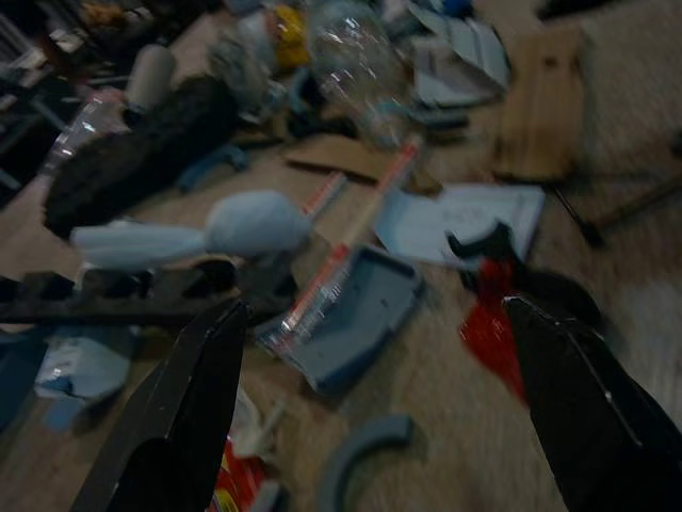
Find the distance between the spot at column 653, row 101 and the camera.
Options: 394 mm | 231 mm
231 mm
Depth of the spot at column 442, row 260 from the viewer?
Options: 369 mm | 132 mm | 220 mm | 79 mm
220 mm
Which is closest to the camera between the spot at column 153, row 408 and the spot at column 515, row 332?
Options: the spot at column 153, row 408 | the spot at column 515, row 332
the spot at column 153, row 408
